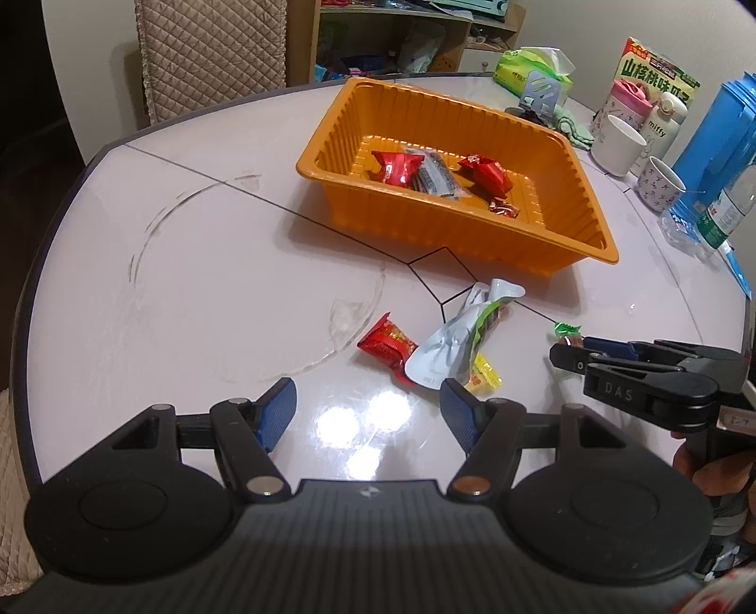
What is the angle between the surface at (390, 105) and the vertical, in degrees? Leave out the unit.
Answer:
14
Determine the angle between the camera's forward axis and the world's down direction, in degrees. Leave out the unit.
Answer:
33
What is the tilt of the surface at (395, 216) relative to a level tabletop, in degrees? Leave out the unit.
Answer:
76
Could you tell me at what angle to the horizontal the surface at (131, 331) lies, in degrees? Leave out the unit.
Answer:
0
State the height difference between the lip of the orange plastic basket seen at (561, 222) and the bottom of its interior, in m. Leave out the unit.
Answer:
0.065
